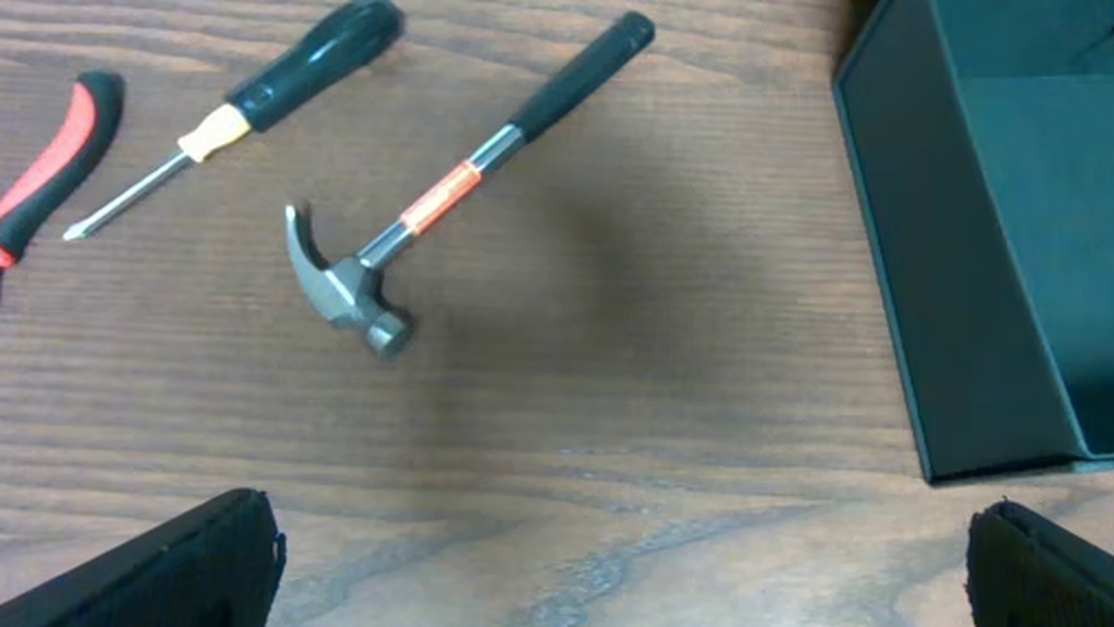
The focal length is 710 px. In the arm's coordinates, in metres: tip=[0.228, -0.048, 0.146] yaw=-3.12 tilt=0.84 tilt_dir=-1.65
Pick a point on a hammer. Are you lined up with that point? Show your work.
Hammer: pixel (339, 285)
Going straight down, the gripper lands at: (570, 553)
Error right in the image ≈ -0.086 m
Error up in the image ≈ 0.088 m
Image right, in the arm's axes = (cos(yaw), sin(yaw)) = (cos(-3.12), sin(-3.12)) = (-1.000, -0.022)
Image up, in the arm's axes = (-sin(yaw), cos(yaw)) = (0.022, -1.000)
Move = error right · image right + error up · image up = -0.086 · (-1.000, -0.022) + 0.088 · (0.022, -1.000) = (0.088, -0.086) m
Target = tip + move = (0.228, -0.048) + (0.088, -0.086) = (0.316, -0.134) m
Distance to move = √(0.088² + (-0.086)²) = 0.123 m
Lined up (within 0.02 m)? 0.123 ≥ 0.02, so no
